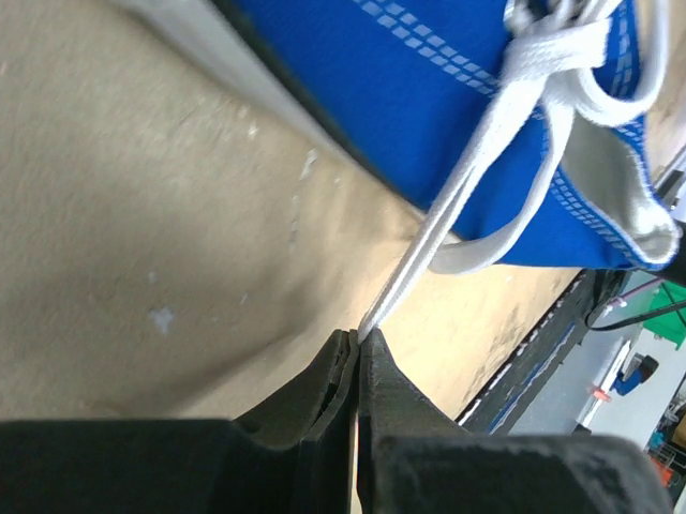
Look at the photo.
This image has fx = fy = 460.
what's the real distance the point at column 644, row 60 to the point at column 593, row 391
They're about 32.6 inches apart.

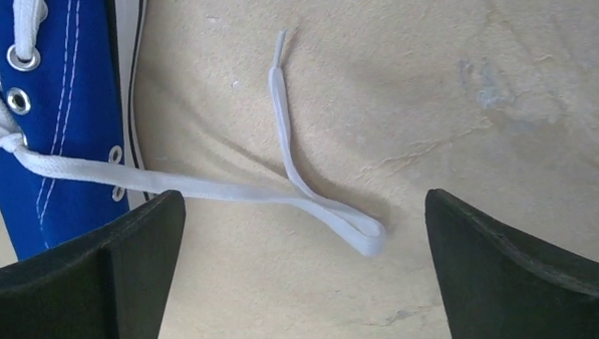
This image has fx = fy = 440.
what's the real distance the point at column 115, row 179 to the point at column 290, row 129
They're about 3.0 inches apart.

